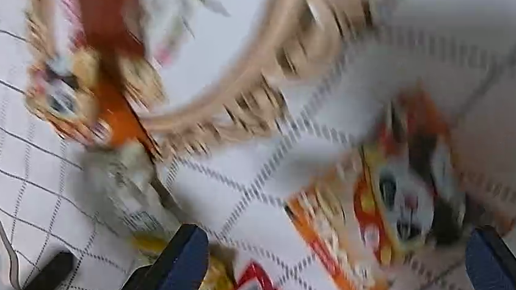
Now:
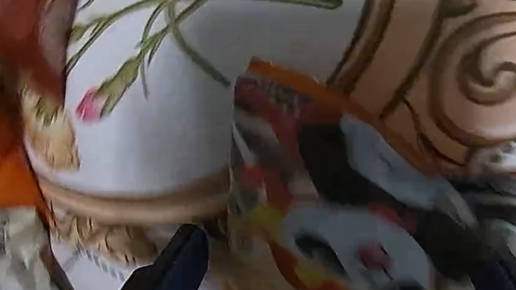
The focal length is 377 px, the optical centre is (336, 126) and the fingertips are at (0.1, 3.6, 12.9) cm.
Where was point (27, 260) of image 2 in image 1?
[140, 184]
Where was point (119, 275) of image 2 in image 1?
[204, 170]
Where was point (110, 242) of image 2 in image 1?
[192, 143]
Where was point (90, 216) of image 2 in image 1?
[177, 129]
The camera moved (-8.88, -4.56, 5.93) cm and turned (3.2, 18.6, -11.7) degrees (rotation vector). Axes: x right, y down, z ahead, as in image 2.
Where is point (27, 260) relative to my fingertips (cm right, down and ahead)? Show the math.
Match in image 1: (140, 184)
Lens distortion: too large to triangulate
Depth by eye ≈ 13.0 cm
Right of the camera ≈ -15.2 cm
Down from the camera ≈ 6.6 cm
From the fingertips = (right, down, depth) - fingertips = (-15.2, 6.6, 13.0) - (0.1, 3.6, 12.9) = (-15.3, 3.0, 0.1) cm
Between the fingers? no
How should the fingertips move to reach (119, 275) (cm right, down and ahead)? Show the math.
Match in image 1: (204, 170)
Lens distortion: too large to triangulate
Depth by eye ≈ 11.7 cm
Right of the camera ≈ -8.1 cm
Down from the camera ≈ 5.6 cm
From the fingertips = (right, down, depth) - fingertips = (-8.1, 5.6, 11.7) - (0.1, 3.6, 12.9) = (-8.2, 2.0, -1.2) cm
Between the fingers? no
